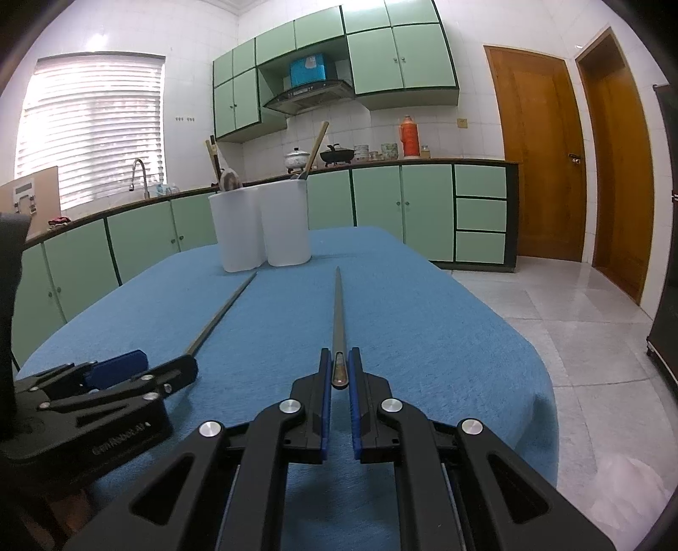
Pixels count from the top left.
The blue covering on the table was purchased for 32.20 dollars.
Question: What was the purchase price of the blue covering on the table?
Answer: 32.20 dollars

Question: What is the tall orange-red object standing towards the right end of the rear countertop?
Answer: It is a thermos flask.

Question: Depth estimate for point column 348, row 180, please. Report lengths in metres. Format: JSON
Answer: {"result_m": 1.78}

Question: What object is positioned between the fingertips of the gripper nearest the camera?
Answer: A thin stick

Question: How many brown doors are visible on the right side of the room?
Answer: Two doors

